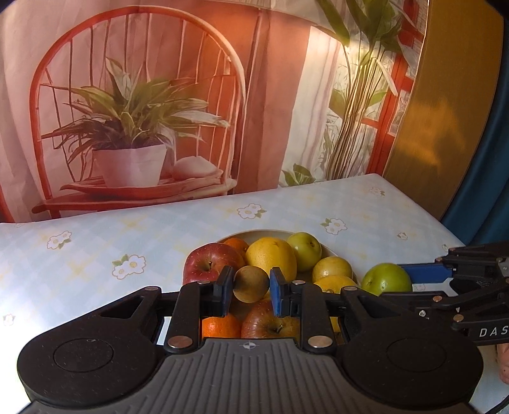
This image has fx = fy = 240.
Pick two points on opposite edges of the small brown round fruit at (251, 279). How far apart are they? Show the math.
Physical span: about 2.6 cm
Endpoints: (249, 303), (253, 266)
Apparent span = sqrt((253 - 249)^2 + (303 - 266)^2) = 37 px
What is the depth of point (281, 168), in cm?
55.3
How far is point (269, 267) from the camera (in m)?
0.221
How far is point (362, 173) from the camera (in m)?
0.638
